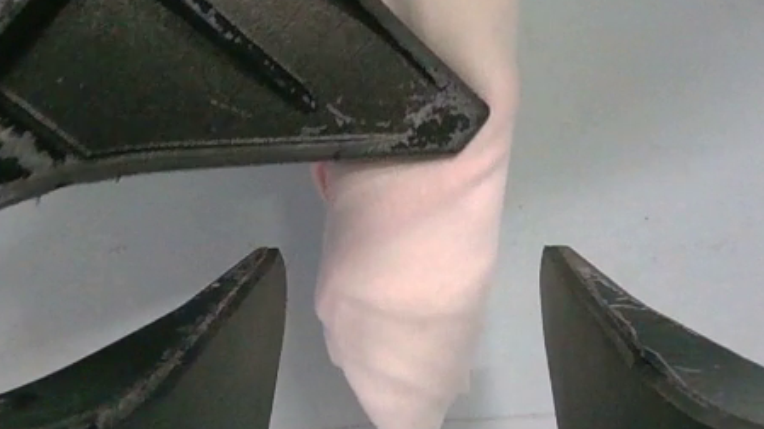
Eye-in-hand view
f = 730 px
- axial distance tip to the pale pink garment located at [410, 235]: 0.2 in
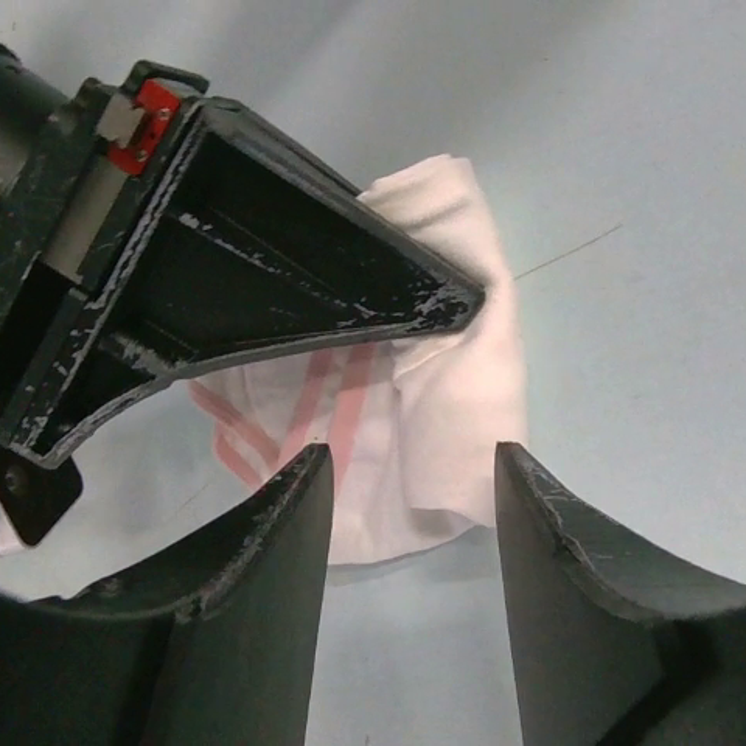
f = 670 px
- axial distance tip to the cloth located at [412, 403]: 1.2 in
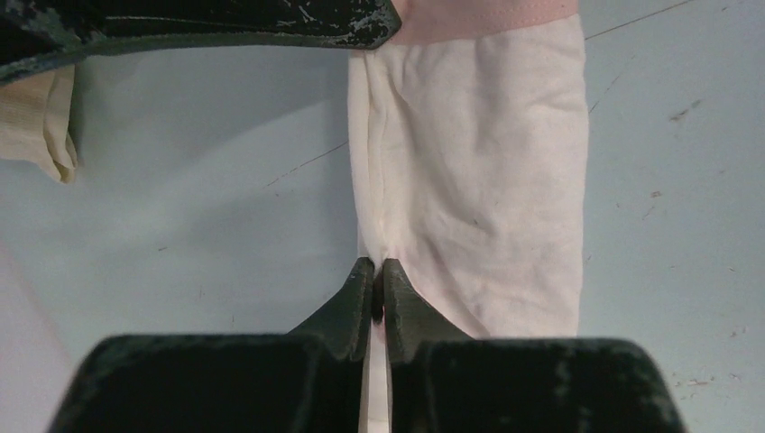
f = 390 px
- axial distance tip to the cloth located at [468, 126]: 0.9 in
